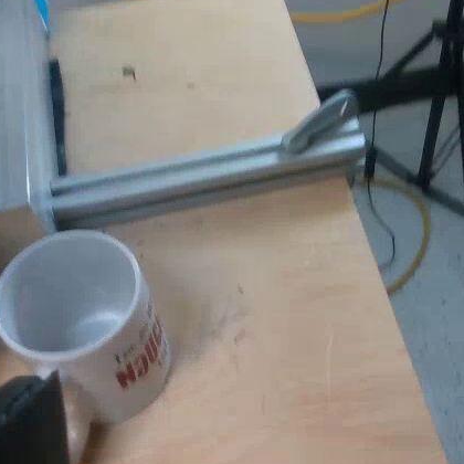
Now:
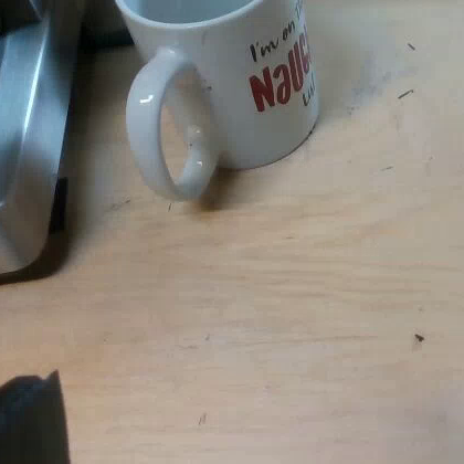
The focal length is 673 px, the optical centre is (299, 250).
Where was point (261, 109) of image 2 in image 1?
[125, 386]
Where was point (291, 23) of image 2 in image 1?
[145, 325]
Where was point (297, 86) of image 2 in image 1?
[153, 359]
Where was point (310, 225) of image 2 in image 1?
out of view
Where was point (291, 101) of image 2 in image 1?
[149, 371]
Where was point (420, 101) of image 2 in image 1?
[251, 342]
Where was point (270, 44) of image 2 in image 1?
[130, 348]
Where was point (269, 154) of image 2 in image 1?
[132, 409]
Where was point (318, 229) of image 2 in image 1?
out of view
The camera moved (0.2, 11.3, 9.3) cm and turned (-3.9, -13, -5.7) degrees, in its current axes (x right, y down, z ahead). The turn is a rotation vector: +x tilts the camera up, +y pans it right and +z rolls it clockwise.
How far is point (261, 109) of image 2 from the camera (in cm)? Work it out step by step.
Same point in image 1: (125, 386)
Lens distortion: small
With the camera's turn undone = (125, 386) rotated by (3.9, 13, 5.7) degrees = (272, 325)
Disparity in y = 325 − 109 = 216 px
Pixels from centre = 325 − 250 = 75 px
Depth = (focal length × move down − pixels from centre × move ahead) ÷ disparity = (673 × 11.3 − 75 × 9.3) ÷ 216 = (7604.9 − 697.5) ÷ 216 = 6907.4 ÷ 216 = 32.0 cm
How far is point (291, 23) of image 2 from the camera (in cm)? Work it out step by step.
Same point in image 1: (145, 325)
Lens distortion: small
With the camera's turn undone = (145, 325) rotated by (3.9, 13, 5.7) degrees = (296, 270)
Disparity in y = 270 − 23 = 247 px
Pixels from centre = 270 − 250 = 20 px
Depth = (focal length × move down − pixels from centre × move ahead) ÷ disparity = (673 × 11.3 − 20 × 9.3) ÷ 247 = (7604.9 − 186) ÷ 247 = 7418.9 ÷ 247 = 30.0 cm
